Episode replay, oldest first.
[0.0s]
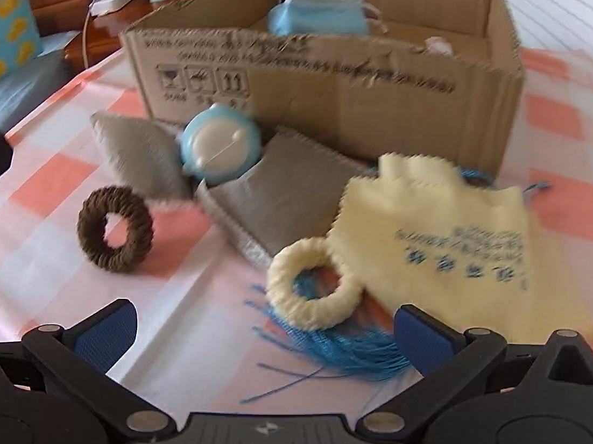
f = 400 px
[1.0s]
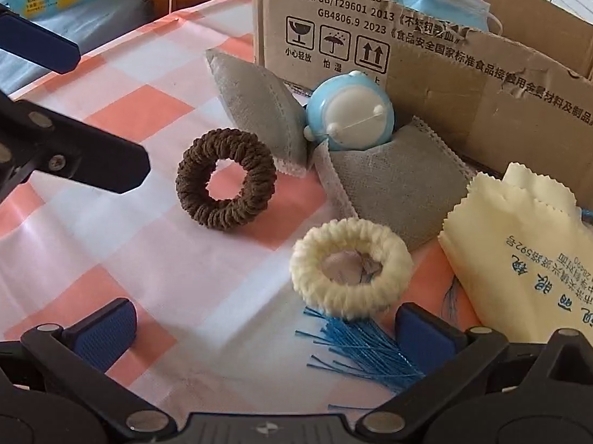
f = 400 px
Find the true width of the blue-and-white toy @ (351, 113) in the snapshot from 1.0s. 44 millimetres.
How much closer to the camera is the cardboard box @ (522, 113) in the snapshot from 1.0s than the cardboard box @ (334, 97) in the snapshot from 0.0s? 41 millimetres.
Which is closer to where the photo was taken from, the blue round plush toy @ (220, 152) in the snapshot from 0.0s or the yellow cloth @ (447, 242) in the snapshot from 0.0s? The yellow cloth.
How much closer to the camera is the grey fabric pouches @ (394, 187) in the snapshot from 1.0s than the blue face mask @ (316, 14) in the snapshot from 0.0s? 115 millimetres.
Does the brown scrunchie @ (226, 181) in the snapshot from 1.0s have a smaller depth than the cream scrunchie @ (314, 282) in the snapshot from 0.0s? Nope.
